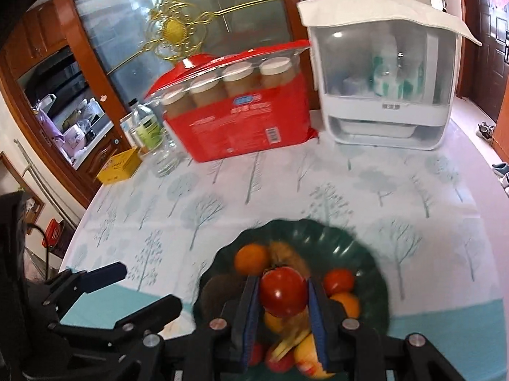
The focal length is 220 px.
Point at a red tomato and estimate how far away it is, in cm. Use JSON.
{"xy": [283, 287], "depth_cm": 10.9}
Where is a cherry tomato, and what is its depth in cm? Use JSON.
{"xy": [259, 353], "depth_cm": 21.2}
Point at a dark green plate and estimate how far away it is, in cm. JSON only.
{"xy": [327, 248], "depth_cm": 28.2}
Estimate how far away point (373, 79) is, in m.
0.298
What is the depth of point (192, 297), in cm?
29.9
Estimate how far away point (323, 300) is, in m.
0.096
